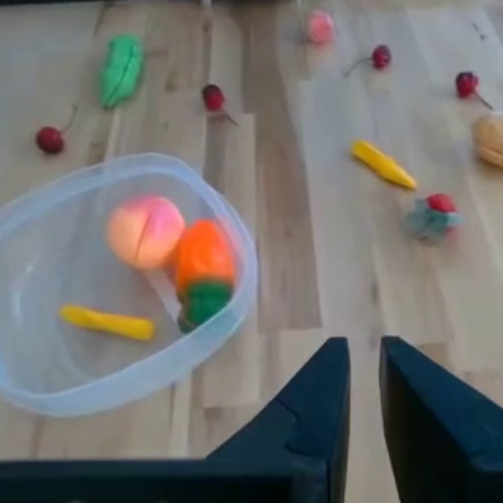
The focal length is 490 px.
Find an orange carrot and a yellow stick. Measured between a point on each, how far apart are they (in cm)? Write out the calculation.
Orange carrot: pixel (201, 259), depth ≈ 32.0 cm
Yellow stick: pixel (109, 320), depth ≈ 32.8 cm
Difference in the image plane ≈ 7.6 cm
Depth difference = 32.8 − 32.0 = 0.8 cm
Straight-line distance = √(difference in the image plane² + depth difference²) = √(7.6² + 0.8²) = 7.6 cm
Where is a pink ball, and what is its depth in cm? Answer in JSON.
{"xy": [141, 228], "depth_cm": 32.5}
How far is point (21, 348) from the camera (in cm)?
32.7
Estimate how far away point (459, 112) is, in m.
0.464
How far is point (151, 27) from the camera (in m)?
0.542
